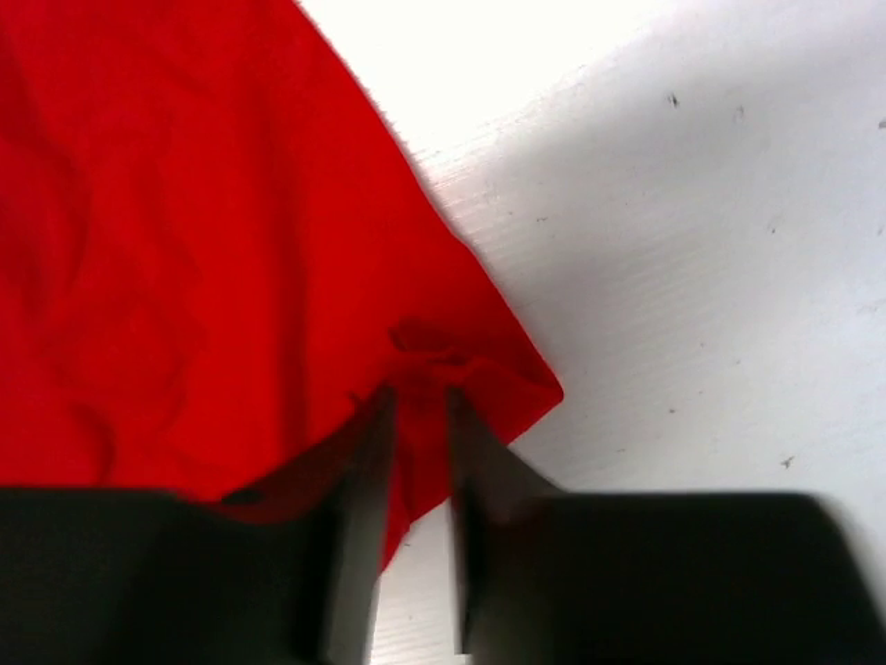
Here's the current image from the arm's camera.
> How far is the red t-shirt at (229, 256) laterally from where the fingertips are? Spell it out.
left: six centimetres
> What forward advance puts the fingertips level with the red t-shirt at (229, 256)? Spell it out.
four centimetres
